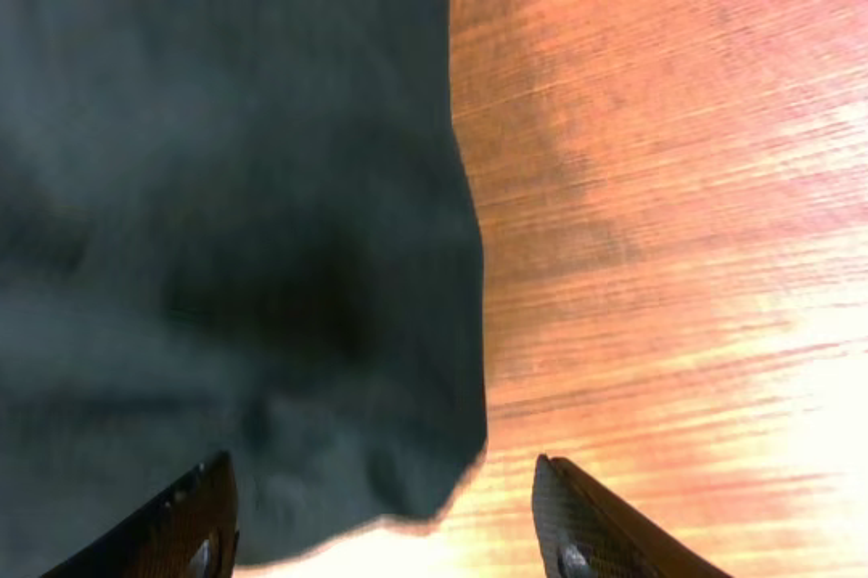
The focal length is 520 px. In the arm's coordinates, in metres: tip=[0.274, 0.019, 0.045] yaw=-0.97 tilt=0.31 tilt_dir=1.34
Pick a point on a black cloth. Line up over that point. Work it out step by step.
Black cloth: at (185, 273)
Spot straight below the gripper: (436, 379)
Offset right in the picture ≈ -0.074 m
Offset up in the picture ≈ 0.026 m
Picture right, in the arm's axes = (cos(yaw), sin(yaw)) = (cos(-0.97), sin(-0.97)) = (0.565, -0.825)
Picture up, in the arm's axes = (-sin(yaw), cos(yaw)) = (0.825, 0.565)
Move = offset right × picture right + offset up × picture up = -0.074 × (0.565, -0.825) + 0.026 × (0.825, 0.565) = (-0.020, 0.076) m
Target = tip + move = (0.274, 0.019) + (-0.020, 0.076) = (0.254, 0.095) m
Length of the move = √((-0.020)² + 0.076²) = 0.079 m
Lined up to begin with (within 0.02 m)? 0.079 ≥ 0.02, so no
